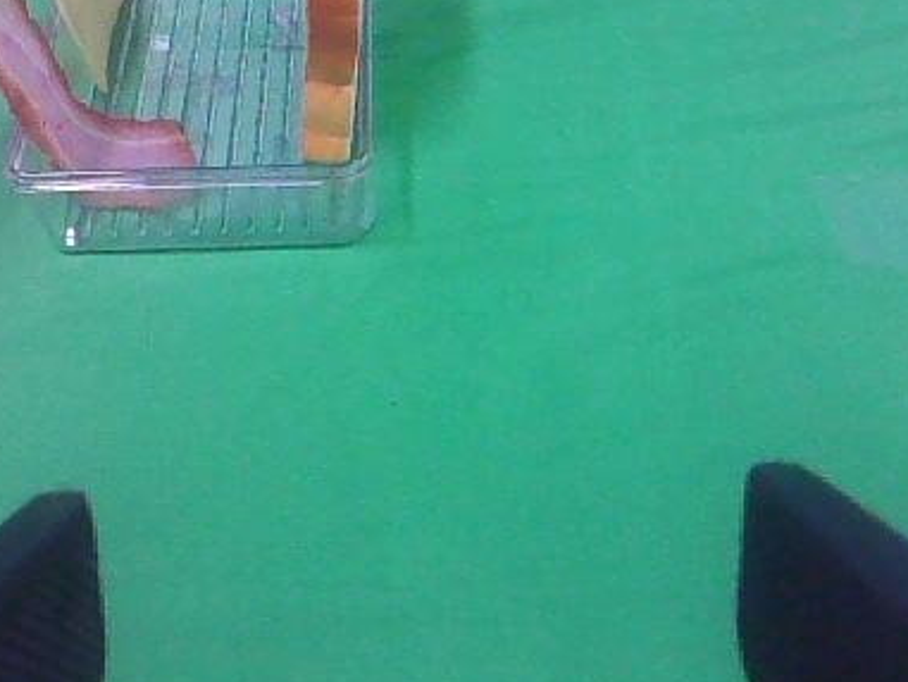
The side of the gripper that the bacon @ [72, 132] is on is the left.
